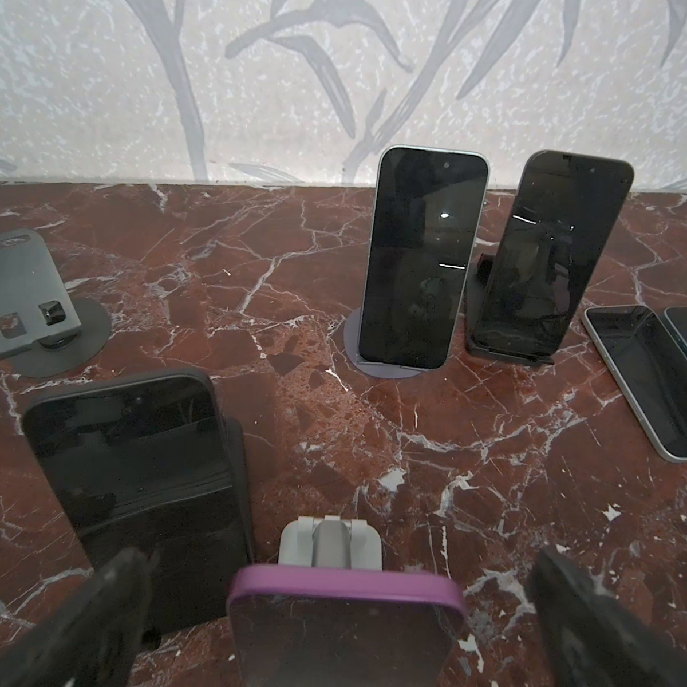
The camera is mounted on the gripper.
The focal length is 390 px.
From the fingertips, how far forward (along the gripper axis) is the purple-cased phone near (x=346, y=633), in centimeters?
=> Roughly 0.8 centimeters.
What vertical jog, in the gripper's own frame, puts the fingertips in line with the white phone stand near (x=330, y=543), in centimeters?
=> Down by 10.7 centimeters.
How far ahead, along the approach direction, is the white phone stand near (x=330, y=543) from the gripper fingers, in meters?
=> Roughly 0.090 meters.
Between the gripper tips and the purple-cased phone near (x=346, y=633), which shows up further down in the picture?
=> The purple-cased phone near (x=346, y=633).
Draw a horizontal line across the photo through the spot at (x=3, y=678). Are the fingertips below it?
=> No.
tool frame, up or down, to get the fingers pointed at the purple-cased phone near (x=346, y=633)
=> Down.
